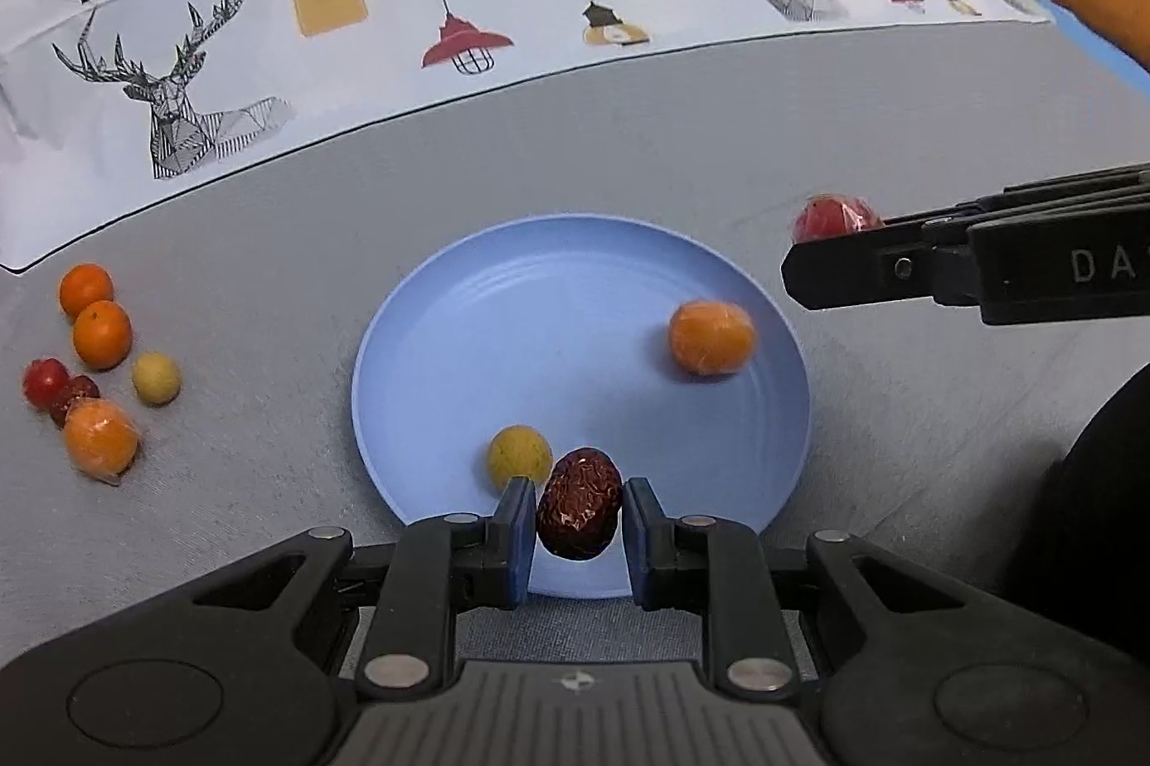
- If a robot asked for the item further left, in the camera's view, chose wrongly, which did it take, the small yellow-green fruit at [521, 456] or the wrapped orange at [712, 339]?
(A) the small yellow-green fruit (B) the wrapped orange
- (B)
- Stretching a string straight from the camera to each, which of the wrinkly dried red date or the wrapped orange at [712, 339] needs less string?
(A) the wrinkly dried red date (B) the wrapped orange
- (A)
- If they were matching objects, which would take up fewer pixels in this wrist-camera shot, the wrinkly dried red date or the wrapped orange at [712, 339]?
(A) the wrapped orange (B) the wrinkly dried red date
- (A)
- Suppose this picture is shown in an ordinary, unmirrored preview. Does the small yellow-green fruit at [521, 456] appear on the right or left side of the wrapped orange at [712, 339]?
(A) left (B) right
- (A)
